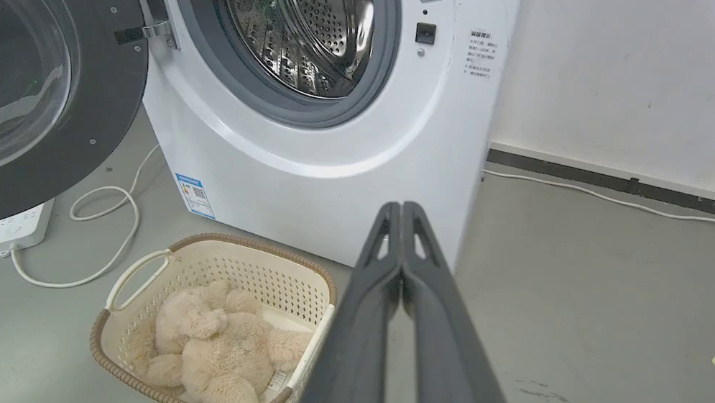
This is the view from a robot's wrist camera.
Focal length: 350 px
Please determine whether the spot at pixel (24,219) is closer to the camera than the spot at pixel (462,214). Return a boolean. false
Which is further off, the spot at pixel (179,270) or the spot at pixel (6,18)? the spot at pixel (179,270)
Of the two, the spot at pixel (203,396) and the spot at pixel (115,138), which is closest to the camera? the spot at pixel (203,396)
What's the camera depth reading for the spot at pixel (191,340)? 52.4cm
